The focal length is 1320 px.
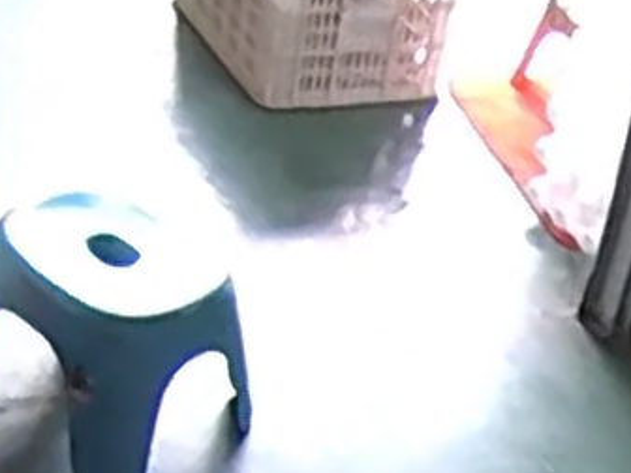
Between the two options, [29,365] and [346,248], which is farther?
[346,248]

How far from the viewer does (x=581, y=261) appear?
67.11 inches

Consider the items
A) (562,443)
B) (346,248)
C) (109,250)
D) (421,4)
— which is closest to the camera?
(109,250)

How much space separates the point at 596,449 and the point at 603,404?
0.073 metres

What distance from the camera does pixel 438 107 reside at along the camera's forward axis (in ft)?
6.561

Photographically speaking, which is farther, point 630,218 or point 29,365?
point 630,218

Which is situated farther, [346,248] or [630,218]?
[346,248]

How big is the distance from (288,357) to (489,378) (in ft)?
0.829

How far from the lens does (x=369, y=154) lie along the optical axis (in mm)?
1857

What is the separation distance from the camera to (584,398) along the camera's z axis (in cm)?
155.6

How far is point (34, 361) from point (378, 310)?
46.8 cm

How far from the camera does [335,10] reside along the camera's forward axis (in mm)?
1858

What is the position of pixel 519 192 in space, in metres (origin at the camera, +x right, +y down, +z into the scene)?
(0.275, -0.061, 1.849)

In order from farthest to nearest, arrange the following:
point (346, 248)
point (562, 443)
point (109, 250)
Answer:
point (346, 248) → point (562, 443) → point (109, 250)

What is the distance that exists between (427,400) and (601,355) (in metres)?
0.226

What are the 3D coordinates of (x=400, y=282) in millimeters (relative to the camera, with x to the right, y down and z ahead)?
(106, 57, 1693)

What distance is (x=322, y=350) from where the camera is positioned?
5.043 ft

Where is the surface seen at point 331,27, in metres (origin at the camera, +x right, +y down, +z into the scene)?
(0.022, -0.296, 1.873)

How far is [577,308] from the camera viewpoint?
1.649 metres

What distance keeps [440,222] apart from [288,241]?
21.1 centimetres

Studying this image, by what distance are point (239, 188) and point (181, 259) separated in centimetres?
44.8

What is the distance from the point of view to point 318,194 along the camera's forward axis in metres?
1.795

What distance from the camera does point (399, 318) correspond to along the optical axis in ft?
5.394
